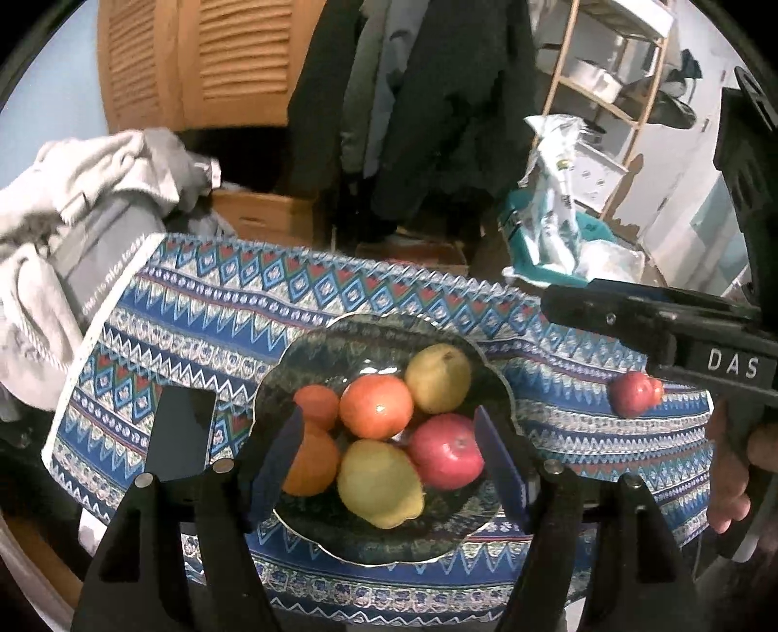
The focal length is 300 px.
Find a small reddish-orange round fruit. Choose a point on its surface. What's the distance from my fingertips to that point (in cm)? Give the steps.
Where the fingertips would meet: at (386, 405), depth ≈ 13.1 cm
Small reddish-orange round fruit: at (377, 404), depth ≈ 25.0 cm
Ahead = object depth - fingertip depth = 25.0 - 13.1 = 11.9 cm
Right of the fingertips ≈ -0.8 cm
Down from the fingertips ≈ 3.1 cm
Straight-line distance = √(ahead² + right² + down²) = √(11.9² + (-0.8)² + 3.1²) = 12.3 cm
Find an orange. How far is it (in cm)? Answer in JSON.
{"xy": [314, 466], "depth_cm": 20.5}
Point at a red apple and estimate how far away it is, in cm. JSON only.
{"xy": [444, 453], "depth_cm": 22.4}
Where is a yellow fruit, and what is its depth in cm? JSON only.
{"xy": [379, 483], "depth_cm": 20.3}
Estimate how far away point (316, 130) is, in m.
0.46
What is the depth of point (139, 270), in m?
0.32
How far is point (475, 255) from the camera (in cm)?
71.7
